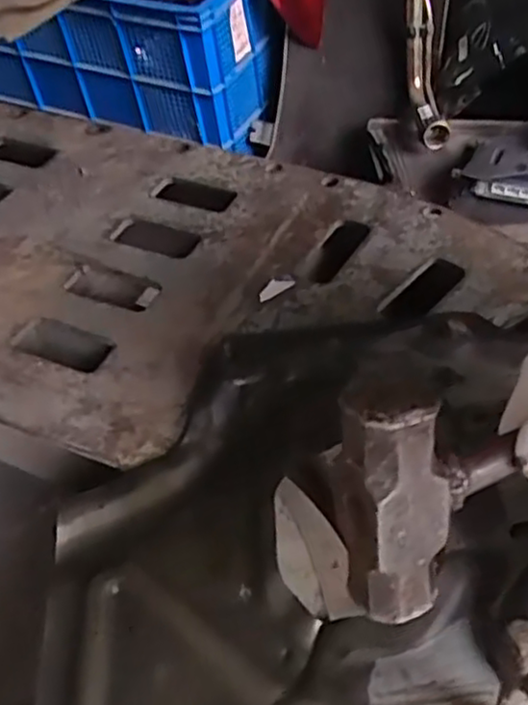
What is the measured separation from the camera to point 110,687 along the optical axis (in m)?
0.54

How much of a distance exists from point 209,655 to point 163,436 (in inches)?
8.43

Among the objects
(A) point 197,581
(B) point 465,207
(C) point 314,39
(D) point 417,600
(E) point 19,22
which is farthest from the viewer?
(C) point 314,39

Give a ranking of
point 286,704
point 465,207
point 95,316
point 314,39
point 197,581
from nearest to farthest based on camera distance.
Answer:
point 286,704
point 197,581
point 95,316
point 465,207
point 314,39

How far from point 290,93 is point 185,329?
1.23 meters

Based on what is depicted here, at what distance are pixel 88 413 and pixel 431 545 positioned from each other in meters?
0.47

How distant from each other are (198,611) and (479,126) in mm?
1445

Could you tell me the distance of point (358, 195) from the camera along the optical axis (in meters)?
0.91

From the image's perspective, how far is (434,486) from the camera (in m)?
0.32

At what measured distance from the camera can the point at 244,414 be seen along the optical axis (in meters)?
0.68

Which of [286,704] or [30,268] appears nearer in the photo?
[286,704]

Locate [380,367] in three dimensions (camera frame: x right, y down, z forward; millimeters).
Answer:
(117, 14, 687)

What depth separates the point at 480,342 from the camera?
27.63 inches

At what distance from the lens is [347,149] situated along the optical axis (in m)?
1.91

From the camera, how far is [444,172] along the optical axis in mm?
1514

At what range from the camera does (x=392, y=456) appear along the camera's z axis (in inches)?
11.85

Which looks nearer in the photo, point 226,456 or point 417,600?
point 417,600

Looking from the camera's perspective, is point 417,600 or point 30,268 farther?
point 30,268

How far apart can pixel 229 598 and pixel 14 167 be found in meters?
0.74

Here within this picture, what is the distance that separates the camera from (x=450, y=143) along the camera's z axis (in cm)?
160.3

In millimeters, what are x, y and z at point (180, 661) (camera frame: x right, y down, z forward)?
(-62, 234, 545)

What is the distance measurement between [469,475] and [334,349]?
37.1cm

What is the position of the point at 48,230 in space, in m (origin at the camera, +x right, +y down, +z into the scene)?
(-0.281, -0.161, 0.931)
